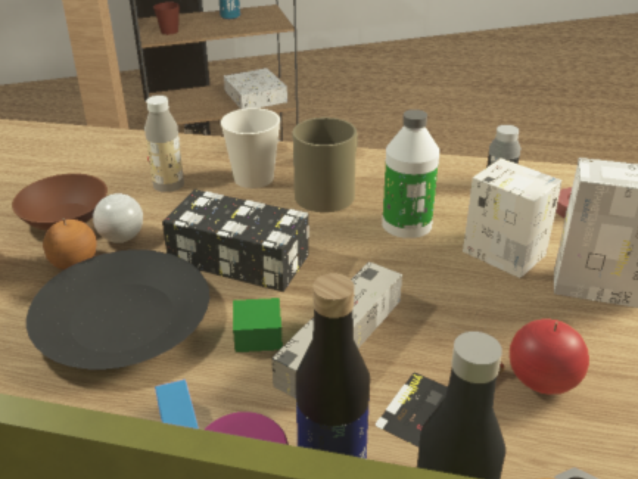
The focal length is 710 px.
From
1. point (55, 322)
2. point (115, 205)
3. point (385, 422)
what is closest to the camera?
point (385, 422)

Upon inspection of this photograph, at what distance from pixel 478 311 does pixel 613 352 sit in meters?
0.147

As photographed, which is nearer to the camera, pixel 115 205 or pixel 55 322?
pixel 55 322

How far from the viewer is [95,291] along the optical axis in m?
0.866

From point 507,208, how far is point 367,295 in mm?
206

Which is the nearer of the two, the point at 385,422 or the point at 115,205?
the point at 385,422

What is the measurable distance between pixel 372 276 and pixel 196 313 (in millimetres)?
208

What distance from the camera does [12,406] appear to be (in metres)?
0.412

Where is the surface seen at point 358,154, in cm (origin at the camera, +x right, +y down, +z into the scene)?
(6.5, -14.1, 116.4)

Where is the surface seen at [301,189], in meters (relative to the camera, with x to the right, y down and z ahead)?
(-0.026, -0.072, 1.014)

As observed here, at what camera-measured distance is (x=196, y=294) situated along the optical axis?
842 millimetres

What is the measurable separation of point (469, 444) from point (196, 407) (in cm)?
32.7

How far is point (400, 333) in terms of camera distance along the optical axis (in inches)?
32.05

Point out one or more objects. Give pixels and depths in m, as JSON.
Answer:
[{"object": "card", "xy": [411, 408], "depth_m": 0.723}, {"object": "mug", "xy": [324, 164], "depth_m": 0.974}, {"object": "plate", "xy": [117, 308], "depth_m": 0.841}]

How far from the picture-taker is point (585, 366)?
71.2cm

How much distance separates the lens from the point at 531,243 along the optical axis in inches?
34.52

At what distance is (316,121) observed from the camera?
1.029 meters

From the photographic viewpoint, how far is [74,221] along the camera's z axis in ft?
2.934
